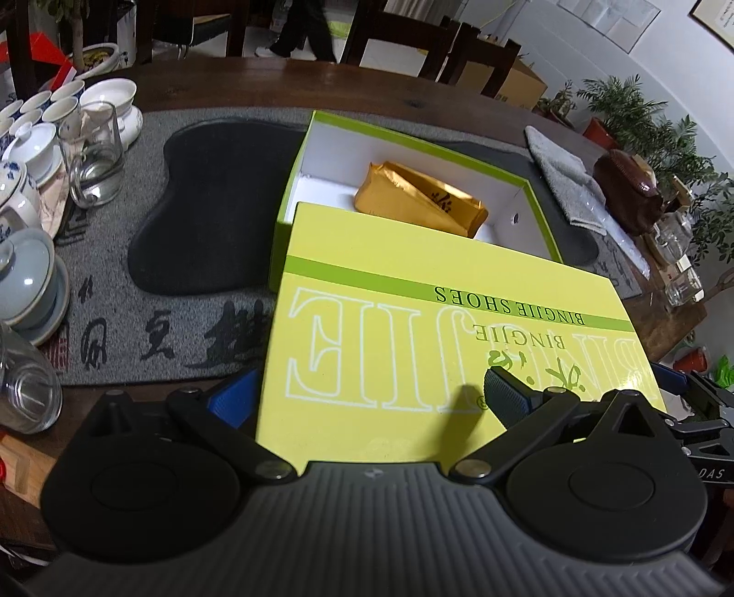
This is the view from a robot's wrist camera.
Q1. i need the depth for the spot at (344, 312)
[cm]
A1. 15.9 centimetres

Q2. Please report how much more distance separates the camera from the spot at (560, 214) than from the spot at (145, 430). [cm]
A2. 52.6 centimetres

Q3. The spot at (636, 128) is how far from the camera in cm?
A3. 168.6 centimetres

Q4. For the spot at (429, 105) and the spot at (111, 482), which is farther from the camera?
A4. the spot at (429, 105)

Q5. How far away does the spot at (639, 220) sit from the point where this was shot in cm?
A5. 61.6 centimetres

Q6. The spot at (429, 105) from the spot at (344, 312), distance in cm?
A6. 62.3 centimetres

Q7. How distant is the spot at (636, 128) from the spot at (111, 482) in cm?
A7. 276.8 centimetres

